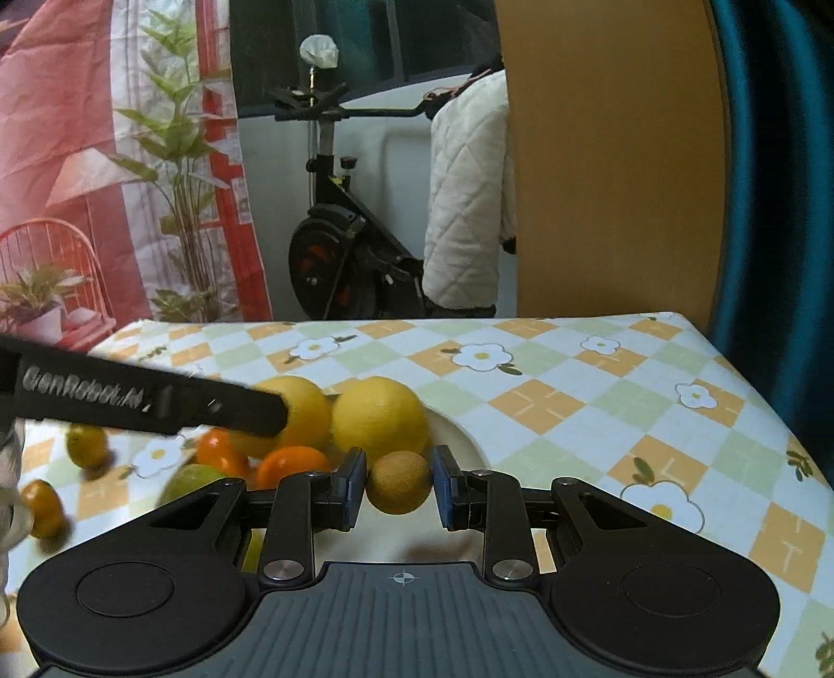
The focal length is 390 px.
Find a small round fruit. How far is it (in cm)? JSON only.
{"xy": [397, 486], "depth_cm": 12.7}
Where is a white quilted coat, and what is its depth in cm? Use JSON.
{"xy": [473, 182], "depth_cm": 65.2}
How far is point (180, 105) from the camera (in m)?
0.770
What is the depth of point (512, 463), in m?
0.230
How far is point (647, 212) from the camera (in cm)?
39.3
